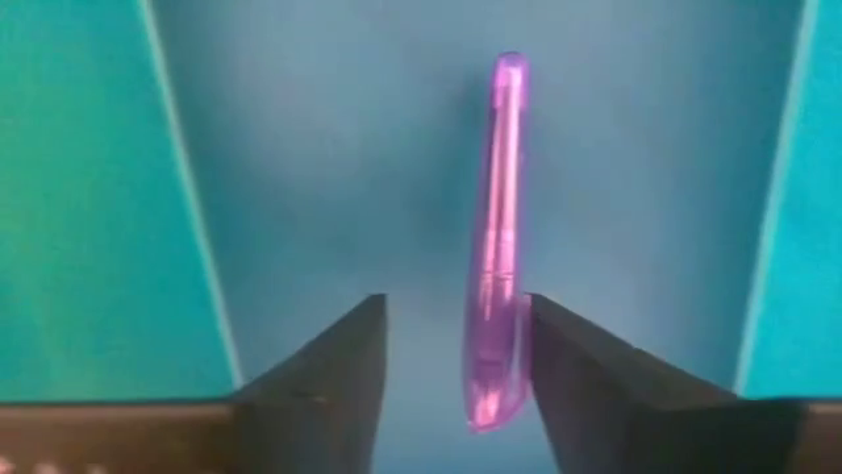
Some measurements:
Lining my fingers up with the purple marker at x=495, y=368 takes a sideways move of eight millimetres right.
